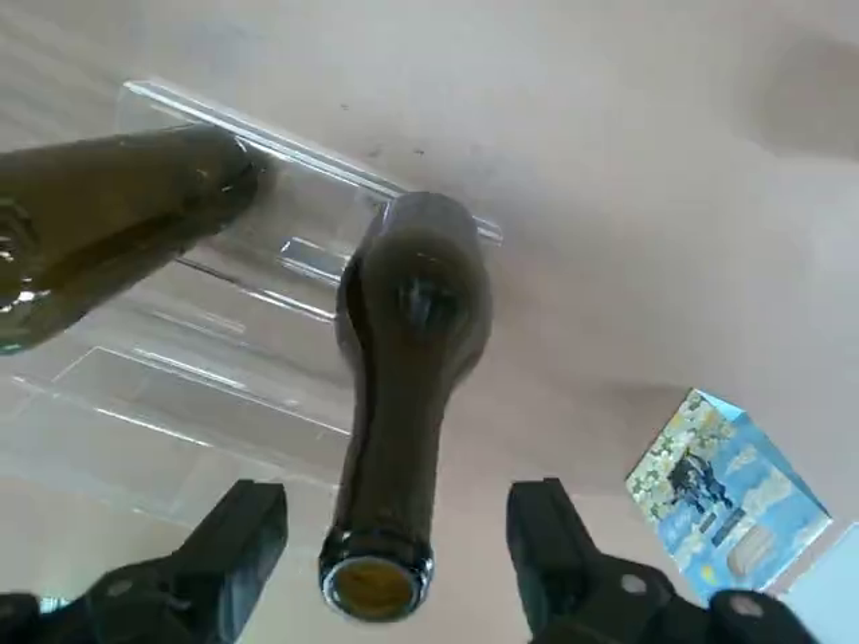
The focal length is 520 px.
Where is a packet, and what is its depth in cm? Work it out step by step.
Pixel: (728, 498)
Opposite edges: (662, 427), (779, 574)
Apparent size = √((779 - 662)² + (574 - 427)²) = 188 px
True size ≈ 15.4 cm
Distance = focal length × true size / apparent size = 520 × 15.4 / 188 = 42.6 cm
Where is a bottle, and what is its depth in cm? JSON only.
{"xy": [114, 222], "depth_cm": 22.3}
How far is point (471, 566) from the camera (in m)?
0.564
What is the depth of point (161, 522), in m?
0.545
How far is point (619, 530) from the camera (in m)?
0.540
